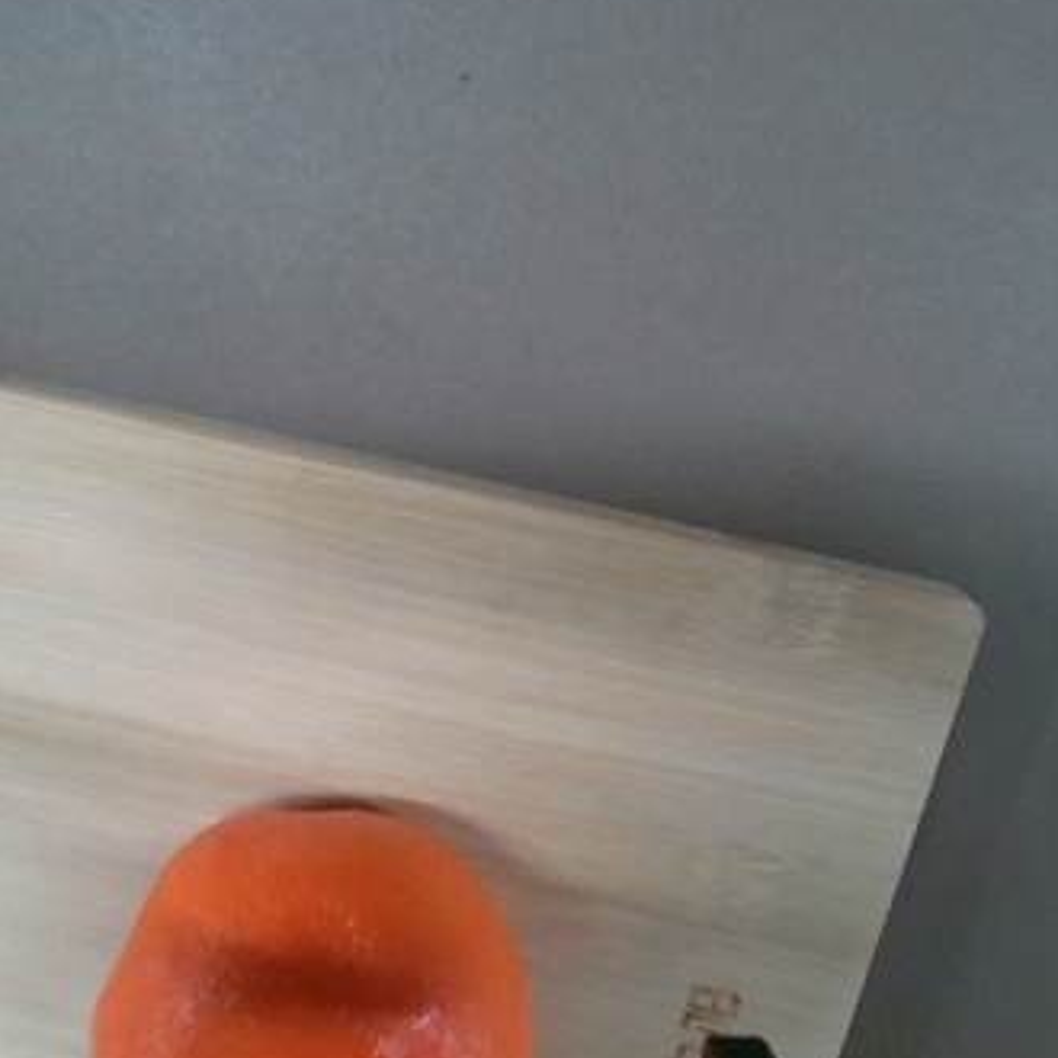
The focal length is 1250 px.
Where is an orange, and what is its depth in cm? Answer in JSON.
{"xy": [315, 1017], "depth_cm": 19.1}
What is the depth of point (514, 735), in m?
0.232
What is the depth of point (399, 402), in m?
0.230
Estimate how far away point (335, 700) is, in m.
0.233
